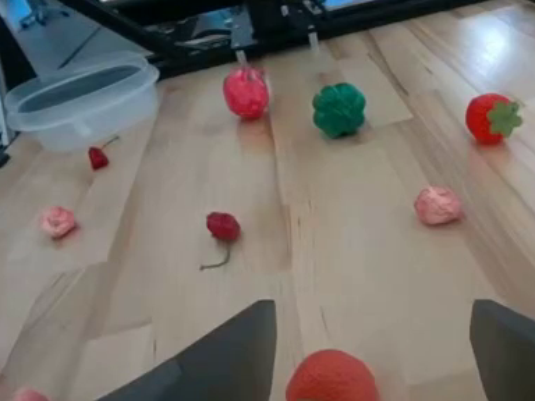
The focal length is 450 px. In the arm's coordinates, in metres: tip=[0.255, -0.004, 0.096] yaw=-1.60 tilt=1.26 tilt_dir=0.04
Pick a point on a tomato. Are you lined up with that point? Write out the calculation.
Tomato: at (330, 387)
Where the gripper would land if it went straight down: below the image
Offset right in the image ~ -0.030 m
Offset up in the image ~ 0.034 m
Image right, in the arm's axes = (cos(yaw), sin(yaw)) = (cos(-1.60), sin(-1.60)) = (-0.029, -1.000)
Image up, in the arm's axes = (-sin(yaw), cos(yaw)) = (1.000, -0.029)
Move = offset right * image right + offset up * image up = -0.030 * (-0.029, -1.000) + 0.034 * (1.000, -0.029) = (0.035, 0.029) m
Goal = tip + move = (0.255, -0.004) + (0.035, 0.029) = (0.290, 0.025) m
Distance to move = sqrt(0.035**2 + 0.029**2) = 0.045 m
Lined up (within 0.02 m)? 0.045 >= 0.02, so no
